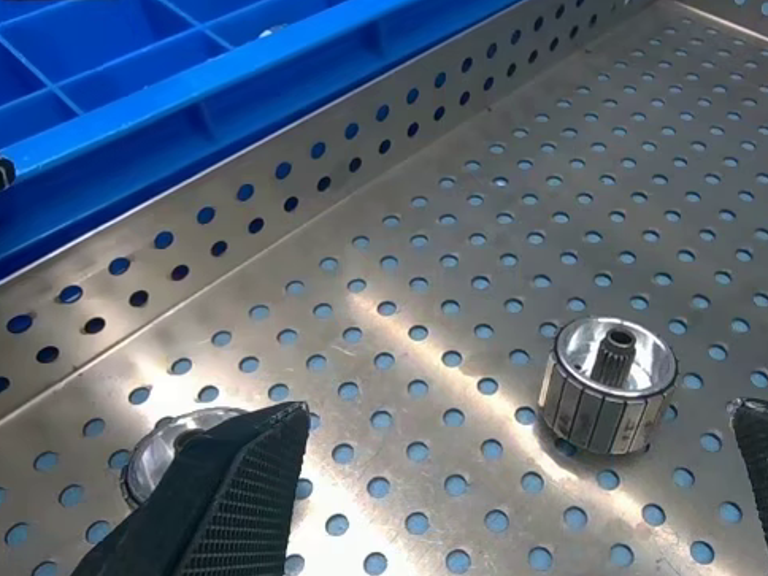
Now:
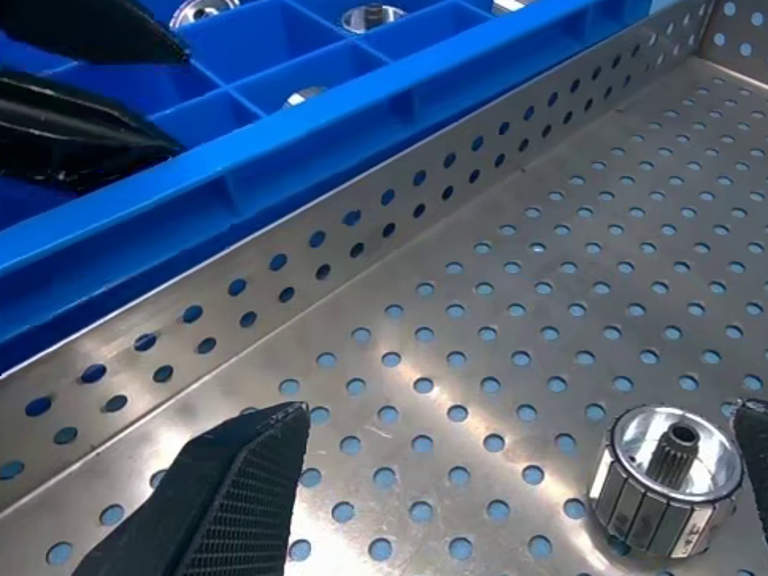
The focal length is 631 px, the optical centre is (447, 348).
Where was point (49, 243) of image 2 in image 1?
[22, 168]
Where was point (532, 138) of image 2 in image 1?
[497, 77]
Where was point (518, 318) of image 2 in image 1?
[478, 246]
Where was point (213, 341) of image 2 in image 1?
[186, 269]
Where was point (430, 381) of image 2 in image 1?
[393, 305]
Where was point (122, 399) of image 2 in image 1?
[100, 321]
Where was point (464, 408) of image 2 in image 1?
[424, 328]
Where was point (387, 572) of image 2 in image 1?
[349, 472]
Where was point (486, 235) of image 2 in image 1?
[451, 171]
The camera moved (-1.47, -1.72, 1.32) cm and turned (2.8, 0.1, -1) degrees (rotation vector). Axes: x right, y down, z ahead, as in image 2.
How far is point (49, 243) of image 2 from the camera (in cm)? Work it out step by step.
Same point in image 1: (22, 168)
Lens distortion: small
With the camera's turn undone = (22, 168) rotated by (-2.8, -0.1, 1) degrees = (29, 193)
Parallax in y = 193 - 243 = -50 px
Pixels from centre = 193 - 348 = -155 px
Depth = (focal length × move down - pixels from centre × move ahead) / parallax = (631 × (-1.72) - (-155) × 1.32) / (-50) = (-1085.32 - (-204.6)) / (-50) = -880.72 / (-50) = 17.6 cm
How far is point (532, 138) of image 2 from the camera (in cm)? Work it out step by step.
Same point in image 1: (497, 77)
Lens distortion: small
With the camera's turn undone = (497, 77) rotated by (-2.8, -0.1, 1) degrees = (499, 114)
Parallax in x = 499 - 532 = -33 px
Pixels from centre = 499 - 447 = 52 px
Depth = (focal length × move right - pixels from centre × move ahead) / parallax = (631 × (-1.47) - 52 × 1.32) / (-33) = (-927.57 - 68.64) / (-33) = -996.21 / (-33) = 30.2 cm
